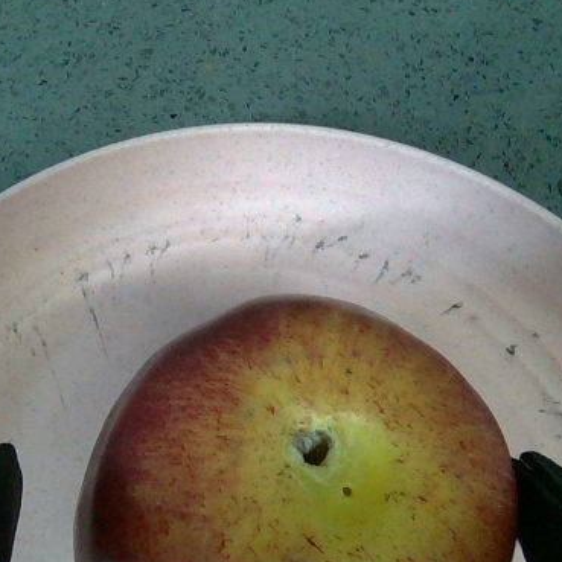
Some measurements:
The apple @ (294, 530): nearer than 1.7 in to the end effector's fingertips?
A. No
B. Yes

B

